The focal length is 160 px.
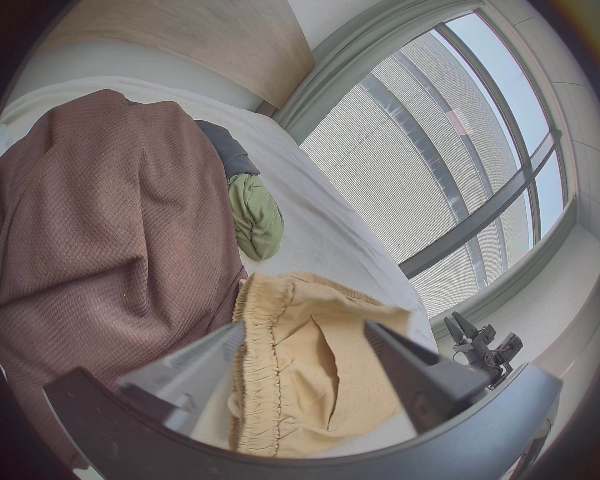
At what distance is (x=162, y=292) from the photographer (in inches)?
3.26

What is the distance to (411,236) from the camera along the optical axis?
3.905ft

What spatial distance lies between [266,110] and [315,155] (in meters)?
0.45

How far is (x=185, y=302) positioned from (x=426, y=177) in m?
1.42

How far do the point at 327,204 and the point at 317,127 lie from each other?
76.4 cm

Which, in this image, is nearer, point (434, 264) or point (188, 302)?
point (188, 302)

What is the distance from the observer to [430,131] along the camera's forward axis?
0.80m

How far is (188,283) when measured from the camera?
10.3 centimetres

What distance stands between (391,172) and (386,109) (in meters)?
0.45

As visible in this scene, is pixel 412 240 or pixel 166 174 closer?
pixel 166 174

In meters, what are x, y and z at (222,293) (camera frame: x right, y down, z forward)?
(-0.072, 0.049, 0.139)

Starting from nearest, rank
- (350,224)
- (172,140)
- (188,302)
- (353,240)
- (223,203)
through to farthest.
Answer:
(188,302)
(172,140)
(223,203)
(353,240)
(350,224)

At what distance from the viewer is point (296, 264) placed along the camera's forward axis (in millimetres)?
262

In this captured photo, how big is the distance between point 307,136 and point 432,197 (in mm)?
1029

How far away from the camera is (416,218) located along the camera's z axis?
1.11 metres

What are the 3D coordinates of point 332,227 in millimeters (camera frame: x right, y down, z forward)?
(97, -39, 471)

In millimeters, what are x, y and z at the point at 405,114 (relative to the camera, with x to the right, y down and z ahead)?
(712, -859, 799)

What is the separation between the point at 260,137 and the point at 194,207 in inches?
19.62

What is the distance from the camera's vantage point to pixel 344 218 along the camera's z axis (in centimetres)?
65.6

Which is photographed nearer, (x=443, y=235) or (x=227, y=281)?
(x=227, y=281)

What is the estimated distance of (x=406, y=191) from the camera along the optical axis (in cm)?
104.0

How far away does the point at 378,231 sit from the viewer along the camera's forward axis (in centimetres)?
123.5

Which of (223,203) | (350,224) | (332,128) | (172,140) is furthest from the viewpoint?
(332,128)
